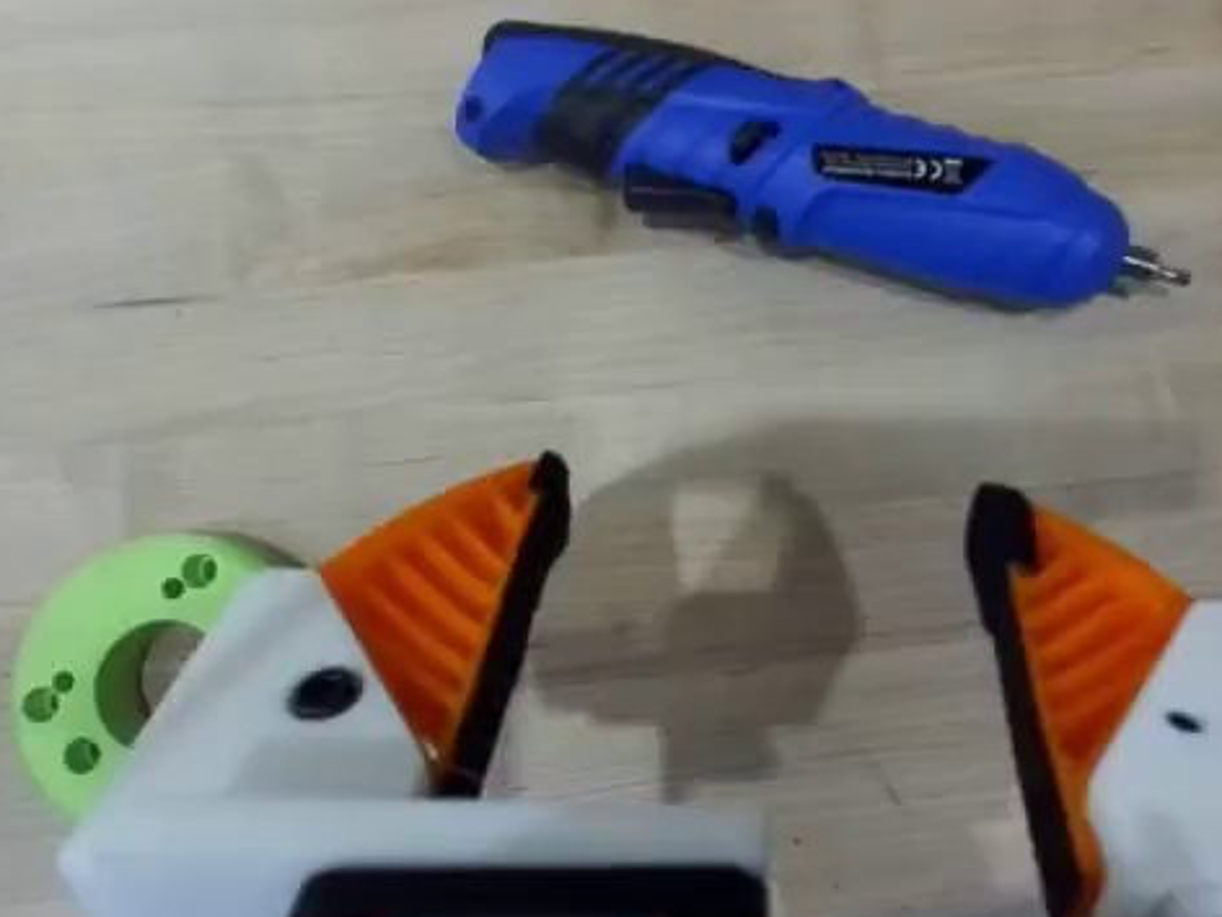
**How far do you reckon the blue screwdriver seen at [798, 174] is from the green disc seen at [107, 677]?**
0.249 meters.

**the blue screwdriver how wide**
0.051 meters.

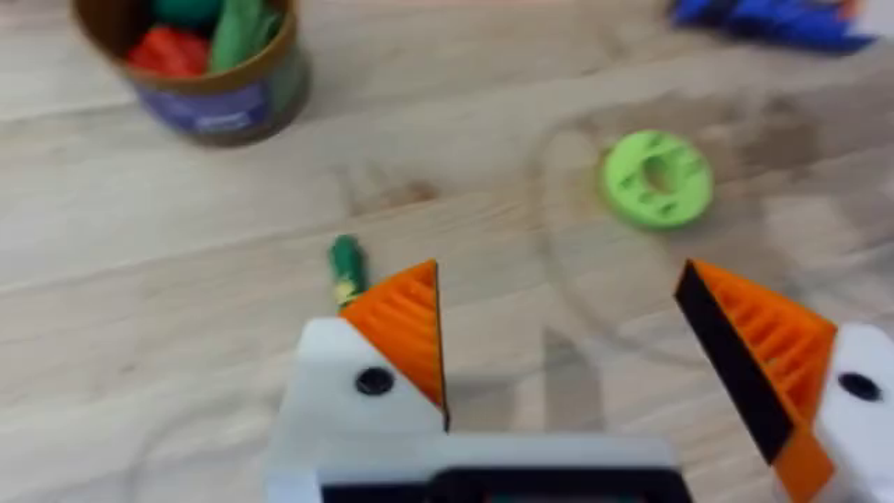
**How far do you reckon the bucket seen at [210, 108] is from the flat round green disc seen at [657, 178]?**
0.360 meters.

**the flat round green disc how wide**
0.096 meters.

